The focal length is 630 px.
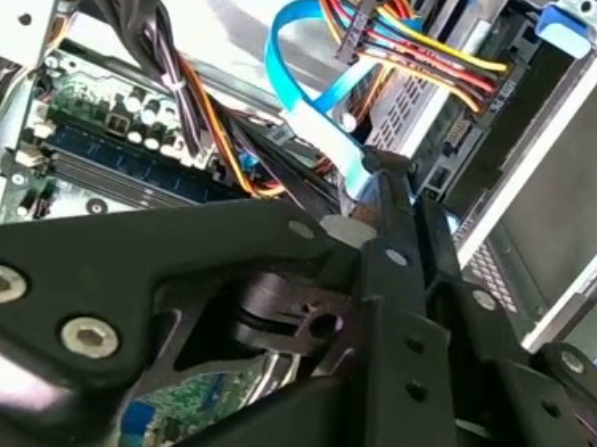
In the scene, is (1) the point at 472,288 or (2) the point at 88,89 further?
(2) the point at 88,89

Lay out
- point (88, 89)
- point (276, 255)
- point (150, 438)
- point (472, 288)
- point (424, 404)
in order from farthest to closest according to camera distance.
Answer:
point (150, 438) → point (88, 89) → point (472, 288) → point (276, 255) → point (424, 404)

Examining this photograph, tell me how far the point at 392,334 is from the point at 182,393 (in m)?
0.388

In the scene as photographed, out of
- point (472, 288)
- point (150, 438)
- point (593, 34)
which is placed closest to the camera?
point (472, 288)

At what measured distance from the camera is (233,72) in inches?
13.92

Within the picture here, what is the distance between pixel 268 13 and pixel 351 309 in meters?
0.265

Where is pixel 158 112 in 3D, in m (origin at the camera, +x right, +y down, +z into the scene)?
(-0.074, -0.059, 0.346)

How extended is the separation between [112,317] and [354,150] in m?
0.104

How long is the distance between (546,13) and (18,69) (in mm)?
258

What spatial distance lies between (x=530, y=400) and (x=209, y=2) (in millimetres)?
294

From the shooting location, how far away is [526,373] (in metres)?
0.098

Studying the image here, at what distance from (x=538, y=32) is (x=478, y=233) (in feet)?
0.240

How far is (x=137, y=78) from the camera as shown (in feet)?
1.128

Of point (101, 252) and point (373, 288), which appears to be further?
point (373, 288)

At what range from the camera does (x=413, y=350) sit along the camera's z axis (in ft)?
0.295

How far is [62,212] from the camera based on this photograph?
1.246 ft

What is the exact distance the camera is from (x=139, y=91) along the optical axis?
0.341 metres

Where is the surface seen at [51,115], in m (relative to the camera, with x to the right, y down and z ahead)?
(-0.130, -0.057, 0.349)

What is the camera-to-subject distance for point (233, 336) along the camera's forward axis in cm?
11.0

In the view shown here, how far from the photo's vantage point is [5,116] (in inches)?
13.98

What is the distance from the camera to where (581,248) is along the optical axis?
0.262 metres

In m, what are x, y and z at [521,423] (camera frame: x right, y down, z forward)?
(0.032, 0.028, 0.085)

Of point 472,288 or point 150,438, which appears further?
point 150,438
